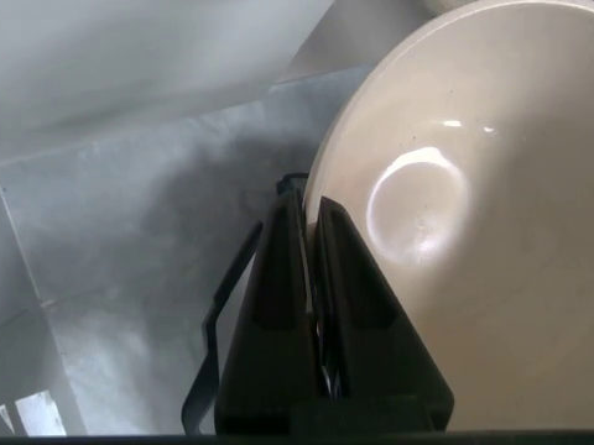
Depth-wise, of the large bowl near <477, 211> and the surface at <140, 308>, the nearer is the large bowl near <477, 211>.
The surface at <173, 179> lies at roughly 65.0 cm from the camera.
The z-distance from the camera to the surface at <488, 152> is 16.0 cm.
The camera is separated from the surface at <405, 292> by 16.4 cm.
